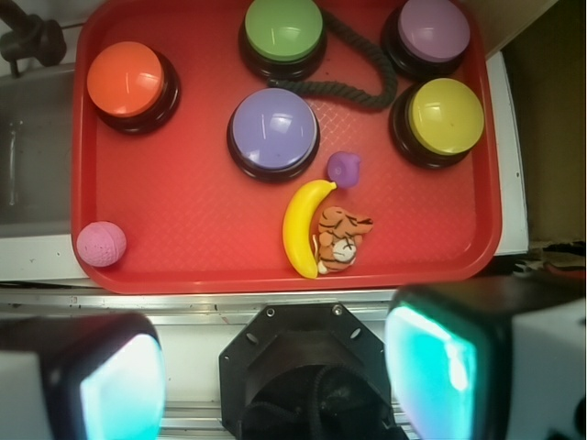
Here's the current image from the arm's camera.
Prompt: Depth of the banana at [302, 227] from the viewer?
A) 52 centimeters
B) 27 centimeters
C) 7 centimeters
D) 14 centimeters
Response: B

Prompt: how far the banana at [302, 227] from the spot at [213, 327]
A) 9 centimeters
B) 13 centimeters
C) 6 centimeters
Response: B

Prompt: camera to the spot at [79, 189] distance pls
A) 14 centimeters
B) 28 centimeters
C) 107 centimeters
D) 54 centimeters
Response: B

Prompt: Give me the depth of the spot at [213, 327].
A) 42 centimeters
B) 28 centimeters
Response: B

Prompt: Report the point-to-point distance between the spot at [79, 189] and the spot at [138, 172].
A) 4 centimeters
B) 6 centimeters
Response: B

Prompt: Between the spot at [289, 116] and the spot at [17, 91], how far is it?
A) 29 centimeters
B) 16 centimeters
Response: A

